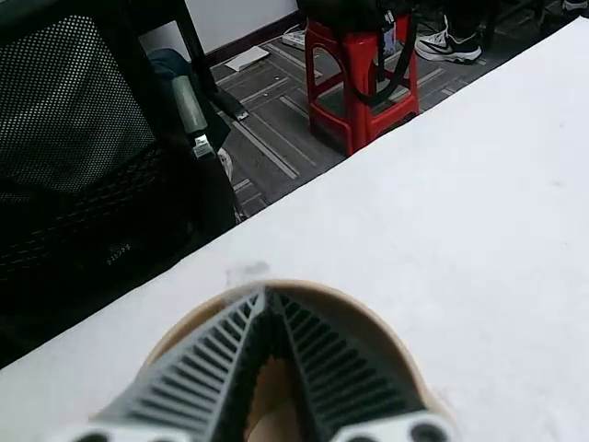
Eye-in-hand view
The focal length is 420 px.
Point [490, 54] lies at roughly 1540 mm from the camera.
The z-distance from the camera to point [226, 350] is 104 mm.
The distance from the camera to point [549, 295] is 245 mm.
